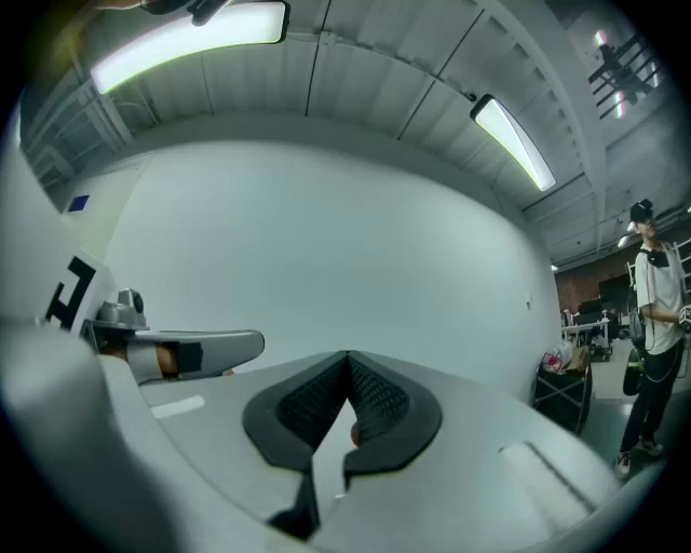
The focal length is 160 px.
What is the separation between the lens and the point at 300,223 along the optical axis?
63.0cm

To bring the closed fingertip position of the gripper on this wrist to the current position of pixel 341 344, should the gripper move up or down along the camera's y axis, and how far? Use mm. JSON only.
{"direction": "down", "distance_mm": 205}

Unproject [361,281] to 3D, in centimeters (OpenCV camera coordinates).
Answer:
(4.2, 4.1, 63.7)

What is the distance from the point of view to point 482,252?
961 millimetres

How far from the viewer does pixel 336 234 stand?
66.2 cm

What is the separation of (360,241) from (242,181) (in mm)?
602

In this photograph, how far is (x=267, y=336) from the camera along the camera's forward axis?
483 mm

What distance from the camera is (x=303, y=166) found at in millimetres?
715

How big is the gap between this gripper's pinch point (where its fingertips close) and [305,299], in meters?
0.48

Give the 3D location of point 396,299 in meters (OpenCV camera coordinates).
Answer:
(0.193, 0.120, 0.662)

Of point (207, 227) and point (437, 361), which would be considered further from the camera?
point (437, 361)

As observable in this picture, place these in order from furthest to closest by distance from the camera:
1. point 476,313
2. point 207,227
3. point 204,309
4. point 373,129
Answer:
1. point 373,129
2. point 476,313
3. point 207,227
4. point 204,309

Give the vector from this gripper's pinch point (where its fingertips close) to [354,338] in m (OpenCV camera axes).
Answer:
(0.022, 0.193, 0.460)

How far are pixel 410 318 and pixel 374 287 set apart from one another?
8.29 inches

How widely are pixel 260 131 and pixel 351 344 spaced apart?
3.997ft

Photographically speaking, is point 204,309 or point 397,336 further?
point 397,336

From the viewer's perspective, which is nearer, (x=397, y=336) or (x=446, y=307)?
(x=397, y=336)

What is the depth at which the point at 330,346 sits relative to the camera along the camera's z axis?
53.4cm

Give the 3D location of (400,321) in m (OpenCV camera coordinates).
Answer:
(0.203, 0.207, 0.639)

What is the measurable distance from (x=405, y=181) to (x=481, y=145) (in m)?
1.04

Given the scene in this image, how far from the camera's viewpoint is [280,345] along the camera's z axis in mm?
488

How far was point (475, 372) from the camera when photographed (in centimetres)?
68.9

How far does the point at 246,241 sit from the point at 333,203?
1.300 feet

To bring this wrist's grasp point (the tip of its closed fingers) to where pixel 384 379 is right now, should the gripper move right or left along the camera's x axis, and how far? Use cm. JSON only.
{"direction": "right", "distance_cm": 2.3}

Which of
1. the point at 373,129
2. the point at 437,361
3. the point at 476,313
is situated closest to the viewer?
the point at 437,361

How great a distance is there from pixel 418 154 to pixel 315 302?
4.292 ft

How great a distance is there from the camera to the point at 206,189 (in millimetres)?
547
